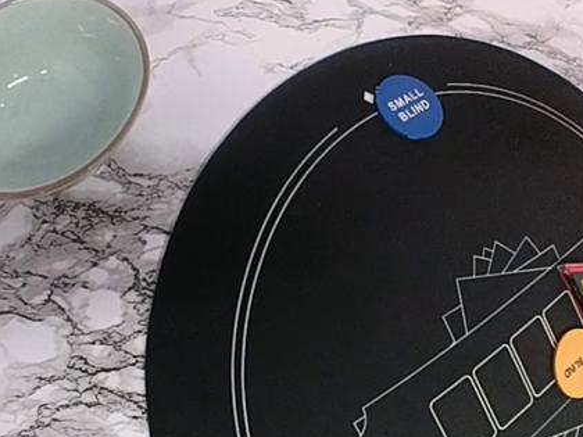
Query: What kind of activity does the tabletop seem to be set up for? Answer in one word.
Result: Poker
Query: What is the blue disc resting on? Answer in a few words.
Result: The round black mat
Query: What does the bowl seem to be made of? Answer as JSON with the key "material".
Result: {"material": "ceramic"}
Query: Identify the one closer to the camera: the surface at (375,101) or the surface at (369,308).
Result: The closer one is the surface at (369,308).
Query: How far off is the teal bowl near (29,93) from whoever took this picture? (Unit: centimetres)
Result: 22.4 cm from the camera.
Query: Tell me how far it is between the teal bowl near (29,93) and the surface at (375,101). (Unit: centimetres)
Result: Roughly 21.1 cm in a straight line.
